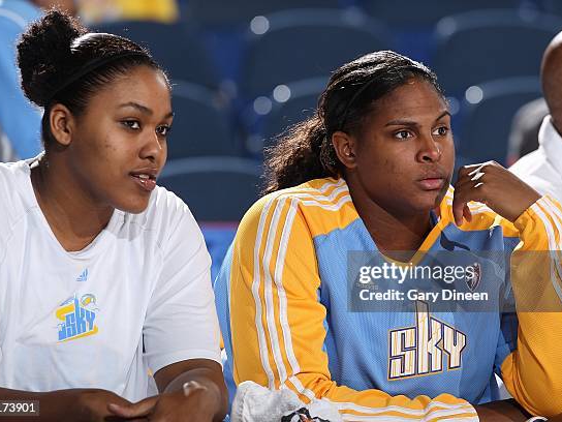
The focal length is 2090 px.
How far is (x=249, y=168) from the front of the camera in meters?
8.06

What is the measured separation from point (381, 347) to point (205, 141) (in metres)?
3.78

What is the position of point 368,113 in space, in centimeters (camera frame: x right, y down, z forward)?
(21, -23, 503)

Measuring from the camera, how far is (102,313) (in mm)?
4537

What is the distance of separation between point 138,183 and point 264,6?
607 centimetres

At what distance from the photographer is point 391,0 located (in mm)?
10662

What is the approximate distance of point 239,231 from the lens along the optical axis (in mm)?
4997

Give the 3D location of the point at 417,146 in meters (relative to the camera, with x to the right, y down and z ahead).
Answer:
(0.32, -0.15, 4.96)

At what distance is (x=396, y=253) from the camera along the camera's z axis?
5.14 m

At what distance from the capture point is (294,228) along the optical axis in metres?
4.82

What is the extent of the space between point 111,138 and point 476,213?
1.15 meters

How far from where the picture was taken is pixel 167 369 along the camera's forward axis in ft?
14.9

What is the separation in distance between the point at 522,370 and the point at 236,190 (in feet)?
9.15

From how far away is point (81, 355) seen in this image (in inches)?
177

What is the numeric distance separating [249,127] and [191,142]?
33.3 inches

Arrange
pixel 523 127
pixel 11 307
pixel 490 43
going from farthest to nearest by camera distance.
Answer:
pixel 490 43 > pixel 523 127 > pixel 11 307

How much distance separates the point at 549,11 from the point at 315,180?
5.82 metres

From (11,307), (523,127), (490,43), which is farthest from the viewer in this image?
(490,43)

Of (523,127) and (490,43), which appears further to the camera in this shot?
(490,43)

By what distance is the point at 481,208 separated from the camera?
5.26 metres

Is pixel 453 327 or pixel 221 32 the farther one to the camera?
pixel 221 32

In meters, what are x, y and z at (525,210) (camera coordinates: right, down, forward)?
(0.59, 0.00, 5.06)

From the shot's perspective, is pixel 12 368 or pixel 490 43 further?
pixel 490 43
